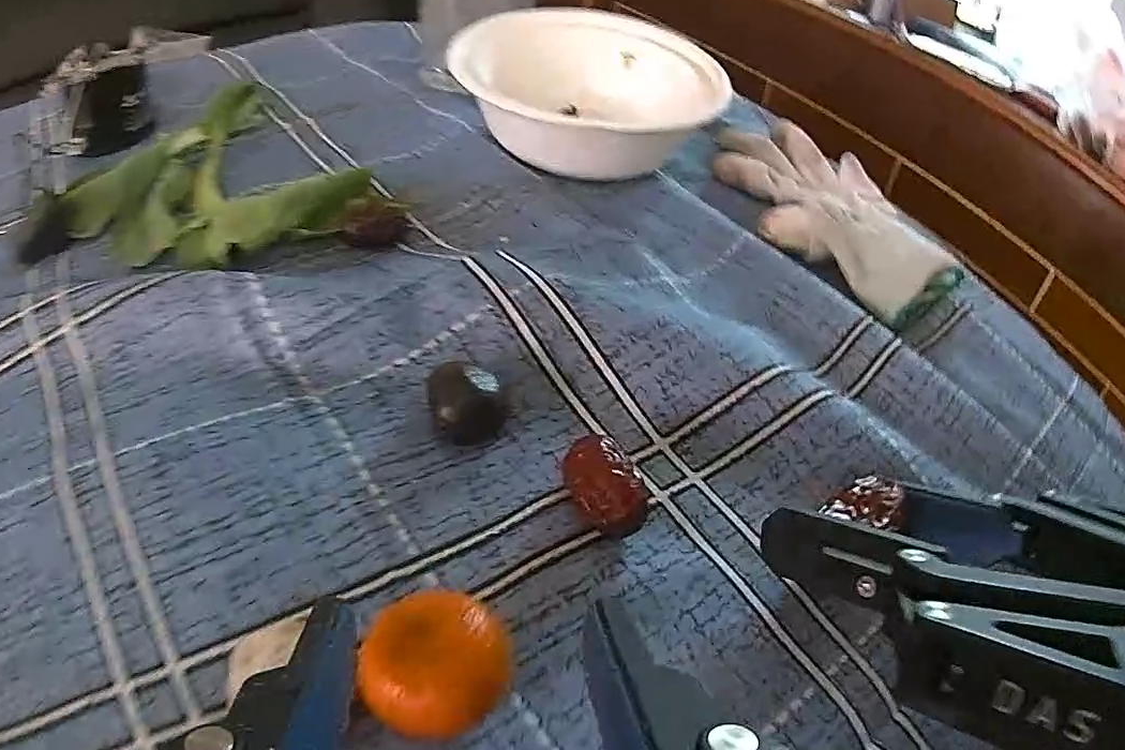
Would a finger opening of 1.6 in be wide enough for the dark fruit at column 601, row 478? Write 1 for yes and 0 for no. Answer: 1
Determine whether the dark fruit at column 601, row 478 is down or up from the orange at column 434, row 657 in the image. Answer: Up.
